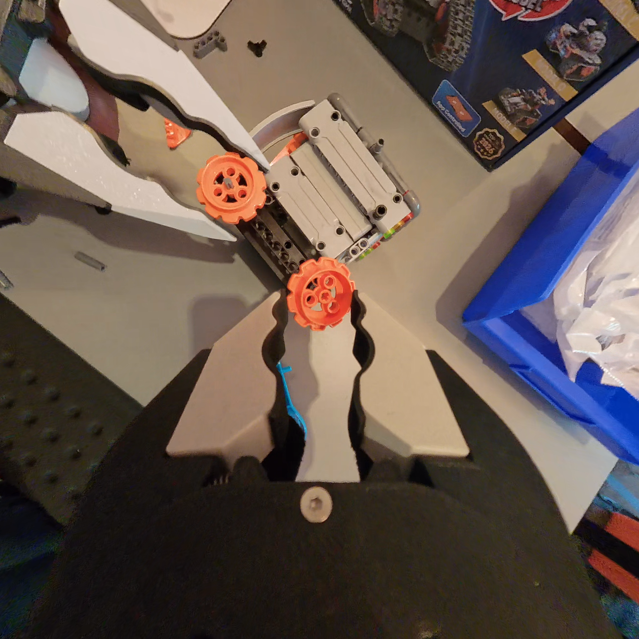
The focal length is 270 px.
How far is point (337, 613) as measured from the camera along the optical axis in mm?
38

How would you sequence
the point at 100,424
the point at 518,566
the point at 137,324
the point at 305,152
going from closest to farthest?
the point at 518,566
the point at 305,152
the point at 100,424
the point at 137,324

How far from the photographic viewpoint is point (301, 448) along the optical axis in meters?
0.25

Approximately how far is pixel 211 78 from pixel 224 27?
0.05 metres

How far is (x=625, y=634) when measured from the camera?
1230mm

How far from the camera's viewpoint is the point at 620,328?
19.1 cm

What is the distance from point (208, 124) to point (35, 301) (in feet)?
0.74

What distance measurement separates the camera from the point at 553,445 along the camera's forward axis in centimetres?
27.9

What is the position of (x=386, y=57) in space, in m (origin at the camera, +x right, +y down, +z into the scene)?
(0.070, -0.274, 0.280)

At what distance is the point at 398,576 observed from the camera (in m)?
0.04

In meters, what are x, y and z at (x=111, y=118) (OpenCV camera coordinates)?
(-0.135, -0.131, 0.175)

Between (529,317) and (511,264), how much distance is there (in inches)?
2.30

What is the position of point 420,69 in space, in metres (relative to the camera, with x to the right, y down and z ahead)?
(0.099, -0.244, 0.262)

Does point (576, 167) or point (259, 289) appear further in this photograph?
point (576, 167)

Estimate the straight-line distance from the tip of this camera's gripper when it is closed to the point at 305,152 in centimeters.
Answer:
9.7

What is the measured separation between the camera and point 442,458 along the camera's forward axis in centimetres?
6.2

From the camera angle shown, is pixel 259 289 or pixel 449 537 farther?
pixel 259 289

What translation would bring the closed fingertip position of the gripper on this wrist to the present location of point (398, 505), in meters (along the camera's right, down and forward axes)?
(0.014, 0.049, -0.103)

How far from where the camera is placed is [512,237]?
0.942 feet

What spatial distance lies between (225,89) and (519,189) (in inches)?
12.62

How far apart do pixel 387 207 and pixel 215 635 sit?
18.6 cm

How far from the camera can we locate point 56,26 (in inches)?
4.68

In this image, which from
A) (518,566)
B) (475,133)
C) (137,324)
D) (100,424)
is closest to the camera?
(518,566)

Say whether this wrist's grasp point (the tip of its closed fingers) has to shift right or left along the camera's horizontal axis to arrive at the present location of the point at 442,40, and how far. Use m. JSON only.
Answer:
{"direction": "right", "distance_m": 0.106}

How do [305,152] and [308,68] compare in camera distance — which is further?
[308,68]

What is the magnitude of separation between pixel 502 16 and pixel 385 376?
0.29 meters

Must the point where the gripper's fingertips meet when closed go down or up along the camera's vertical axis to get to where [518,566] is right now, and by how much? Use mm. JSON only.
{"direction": "down", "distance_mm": 54}
